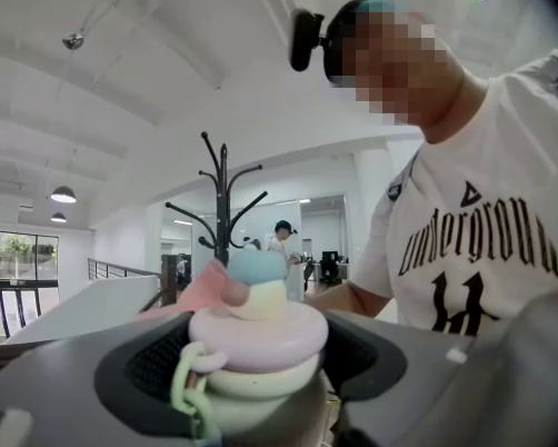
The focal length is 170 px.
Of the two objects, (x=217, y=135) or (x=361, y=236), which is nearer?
(x=217, y=135)

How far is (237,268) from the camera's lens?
0.233ft

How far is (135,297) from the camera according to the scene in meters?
1.516

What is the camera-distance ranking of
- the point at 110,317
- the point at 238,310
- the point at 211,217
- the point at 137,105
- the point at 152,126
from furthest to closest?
the point at 211,217
the point at 152,126
the point at 137,105
the point at 110,317
the point at 238,310

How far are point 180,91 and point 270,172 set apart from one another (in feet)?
7.413

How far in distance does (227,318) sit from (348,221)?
322.5 centimetres

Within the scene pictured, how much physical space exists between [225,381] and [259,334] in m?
0.026

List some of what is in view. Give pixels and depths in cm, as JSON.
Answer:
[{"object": "drink container", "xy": [258, 334], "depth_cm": 6.0}]

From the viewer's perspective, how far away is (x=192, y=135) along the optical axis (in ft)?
6.157

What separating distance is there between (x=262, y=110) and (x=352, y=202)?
2241 mm

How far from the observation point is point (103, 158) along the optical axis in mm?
2355

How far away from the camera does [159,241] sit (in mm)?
2583

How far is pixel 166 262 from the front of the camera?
191.0 cm

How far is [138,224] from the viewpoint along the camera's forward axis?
249.6cm

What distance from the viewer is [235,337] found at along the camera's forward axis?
58 millimetres

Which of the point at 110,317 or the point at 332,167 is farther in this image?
the point at 332,167

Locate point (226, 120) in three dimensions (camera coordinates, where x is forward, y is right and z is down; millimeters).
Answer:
(1714, -575, -1203)

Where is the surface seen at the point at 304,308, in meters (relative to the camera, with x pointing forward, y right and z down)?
(0.081, 0.014, 0.043)
